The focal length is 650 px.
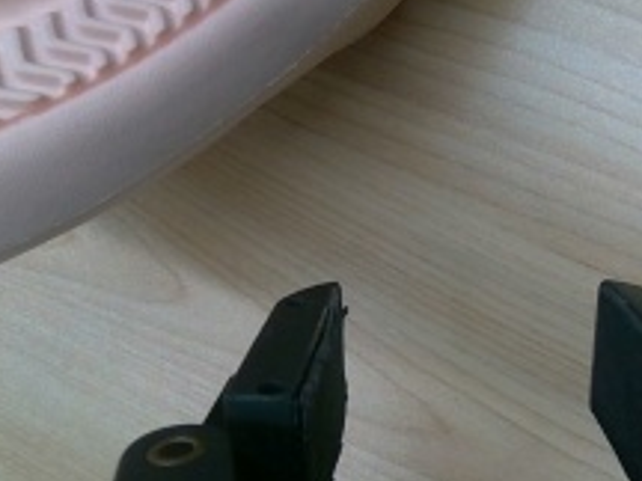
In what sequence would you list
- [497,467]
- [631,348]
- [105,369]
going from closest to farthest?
1. [631,348]
2. [497,467]
3. [105,369]

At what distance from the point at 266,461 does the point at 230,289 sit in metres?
0.108

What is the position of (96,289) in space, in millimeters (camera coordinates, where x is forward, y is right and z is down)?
(188, -61, 14)

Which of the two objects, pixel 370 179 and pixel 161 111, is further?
pixel 370 179

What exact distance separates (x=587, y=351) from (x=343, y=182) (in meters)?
0.078

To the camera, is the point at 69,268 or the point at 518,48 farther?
the point at 69,268

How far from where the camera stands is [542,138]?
0.165m

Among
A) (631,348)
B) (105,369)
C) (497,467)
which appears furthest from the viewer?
(105,369)

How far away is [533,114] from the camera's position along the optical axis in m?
0.167

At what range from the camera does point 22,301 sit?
193 mm

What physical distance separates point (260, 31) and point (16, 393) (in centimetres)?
13.7

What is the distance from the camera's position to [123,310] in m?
0.186

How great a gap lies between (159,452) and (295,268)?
0.105 m

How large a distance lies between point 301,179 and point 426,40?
5.1cm

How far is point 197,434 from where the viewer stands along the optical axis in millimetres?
74

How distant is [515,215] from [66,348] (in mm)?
128

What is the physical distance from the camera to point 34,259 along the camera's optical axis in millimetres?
194

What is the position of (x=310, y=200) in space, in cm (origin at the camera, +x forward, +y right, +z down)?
(17.7, -0.2, -1.1)

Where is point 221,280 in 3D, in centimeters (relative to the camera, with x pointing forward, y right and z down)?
(18.0, -2.6, 1.1)

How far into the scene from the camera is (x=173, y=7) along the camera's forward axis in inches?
3.90

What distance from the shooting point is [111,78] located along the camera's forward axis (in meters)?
0.095

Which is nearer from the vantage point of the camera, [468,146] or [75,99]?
[75,99]

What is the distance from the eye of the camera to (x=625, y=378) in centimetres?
8.6
